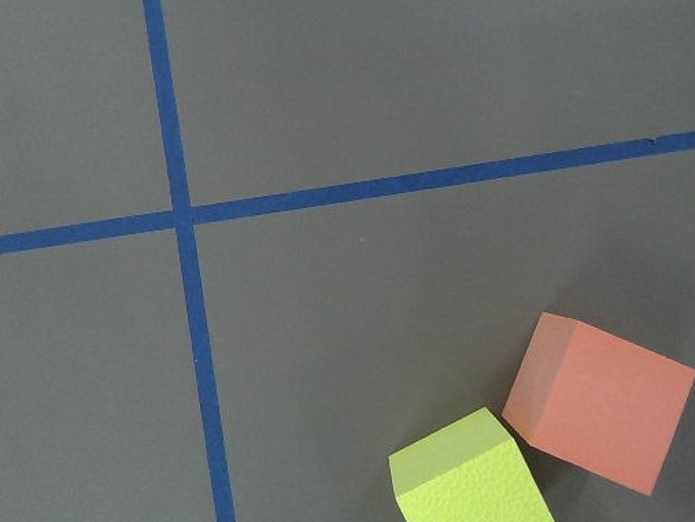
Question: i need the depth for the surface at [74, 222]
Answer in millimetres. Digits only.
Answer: 357

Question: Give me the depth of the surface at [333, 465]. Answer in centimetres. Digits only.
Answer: 35.4

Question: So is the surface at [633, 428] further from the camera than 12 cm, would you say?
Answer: yes

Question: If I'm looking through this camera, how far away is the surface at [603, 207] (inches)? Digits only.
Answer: 13.9

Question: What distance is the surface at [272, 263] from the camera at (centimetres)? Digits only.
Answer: 35.5

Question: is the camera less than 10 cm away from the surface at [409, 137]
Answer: no

